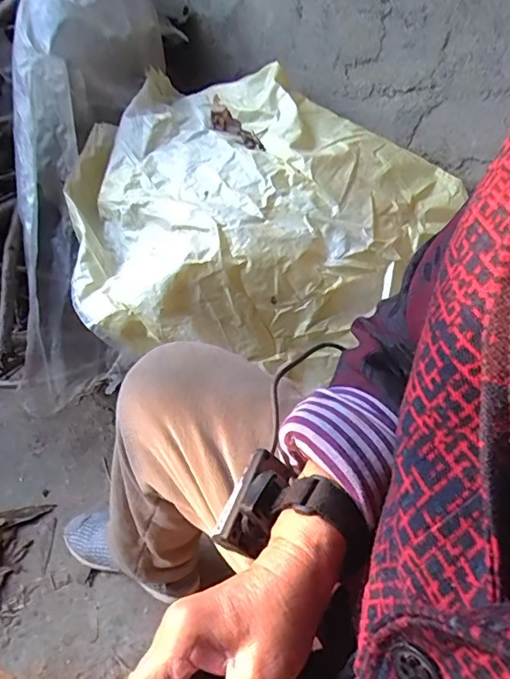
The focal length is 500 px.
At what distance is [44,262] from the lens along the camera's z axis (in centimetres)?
74.3

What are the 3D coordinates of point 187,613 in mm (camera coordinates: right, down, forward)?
(-35, 143, 261)

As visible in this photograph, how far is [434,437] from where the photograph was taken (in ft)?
0.634

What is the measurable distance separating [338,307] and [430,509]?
44.6 cm

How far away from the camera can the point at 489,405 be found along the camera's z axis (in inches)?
5.76

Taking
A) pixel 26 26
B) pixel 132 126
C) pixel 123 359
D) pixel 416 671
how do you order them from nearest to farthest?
pixel 416 671
pixel 26 26
pixel 132 126
pixel 123 359

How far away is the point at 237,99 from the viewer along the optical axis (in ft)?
2.288

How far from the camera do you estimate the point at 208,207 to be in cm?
61.8

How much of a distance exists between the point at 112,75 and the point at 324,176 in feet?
1.141

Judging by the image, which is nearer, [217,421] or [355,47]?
[217,421]

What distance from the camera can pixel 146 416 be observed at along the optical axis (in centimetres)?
46.8

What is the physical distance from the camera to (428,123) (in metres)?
0.709

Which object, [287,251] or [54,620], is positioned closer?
[287,251]

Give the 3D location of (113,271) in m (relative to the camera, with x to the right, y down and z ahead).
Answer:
(-0.197, -0.095, 0.699)

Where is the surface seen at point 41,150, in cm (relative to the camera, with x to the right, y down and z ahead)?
(-28.7, -25.5, 67.4)

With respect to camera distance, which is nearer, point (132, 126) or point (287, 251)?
point (287, 251)

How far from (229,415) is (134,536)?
324mm

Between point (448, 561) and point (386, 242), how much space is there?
19.30 inches

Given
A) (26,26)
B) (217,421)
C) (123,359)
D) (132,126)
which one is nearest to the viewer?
(217,421)

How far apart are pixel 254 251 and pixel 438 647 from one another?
47.2 centimetres

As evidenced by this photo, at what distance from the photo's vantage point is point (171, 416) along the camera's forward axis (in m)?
0.456

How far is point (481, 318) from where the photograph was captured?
18.0 centimetres

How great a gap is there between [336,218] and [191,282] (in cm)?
19.5
